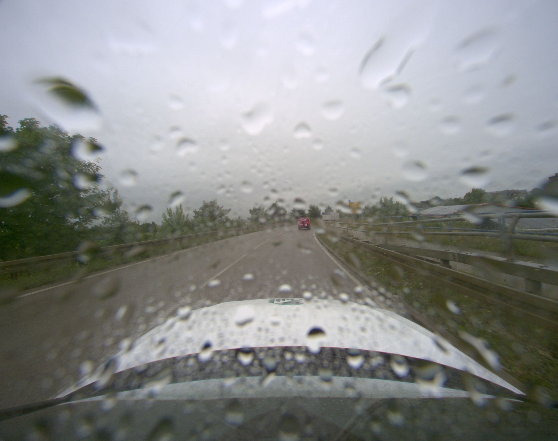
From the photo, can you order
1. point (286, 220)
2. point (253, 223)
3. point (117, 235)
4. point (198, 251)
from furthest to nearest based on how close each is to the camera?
1. point (286, 220)
2. point (253, 223)
3. point (117, 235)
4. point (198, 251)

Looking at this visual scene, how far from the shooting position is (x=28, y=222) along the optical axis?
7771 millimetres

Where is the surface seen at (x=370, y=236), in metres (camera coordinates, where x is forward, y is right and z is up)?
(8.87, 3.72, -0.74)

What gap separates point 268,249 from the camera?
10.7 m

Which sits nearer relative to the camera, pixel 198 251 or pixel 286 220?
pixel 198 251

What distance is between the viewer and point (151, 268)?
22.7 feet

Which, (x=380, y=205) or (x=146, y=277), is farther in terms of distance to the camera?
(x=380, y=205)

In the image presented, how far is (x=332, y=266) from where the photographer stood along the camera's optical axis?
6.79 metres

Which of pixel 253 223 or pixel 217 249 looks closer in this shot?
pixel 217 249

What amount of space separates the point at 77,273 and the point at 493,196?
93.9 m

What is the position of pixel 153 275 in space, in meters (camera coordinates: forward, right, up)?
(5.91, -3.67, -1.59)

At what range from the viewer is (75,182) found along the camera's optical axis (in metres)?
8.17

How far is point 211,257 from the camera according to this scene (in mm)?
8708

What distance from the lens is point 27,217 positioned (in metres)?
7.26

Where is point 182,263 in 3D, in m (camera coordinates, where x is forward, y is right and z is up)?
(7.58, -3.65, -1.59)

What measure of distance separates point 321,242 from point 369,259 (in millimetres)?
7782

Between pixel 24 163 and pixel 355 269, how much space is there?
12.3 meters

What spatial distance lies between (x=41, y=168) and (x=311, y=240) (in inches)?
559

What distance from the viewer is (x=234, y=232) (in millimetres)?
21362

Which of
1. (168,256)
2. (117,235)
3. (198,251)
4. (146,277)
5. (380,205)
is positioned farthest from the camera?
(380,205)

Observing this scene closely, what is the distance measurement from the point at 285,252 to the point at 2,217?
9.74 meters

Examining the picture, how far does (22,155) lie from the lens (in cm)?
706

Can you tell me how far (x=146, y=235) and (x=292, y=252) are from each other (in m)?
15.6
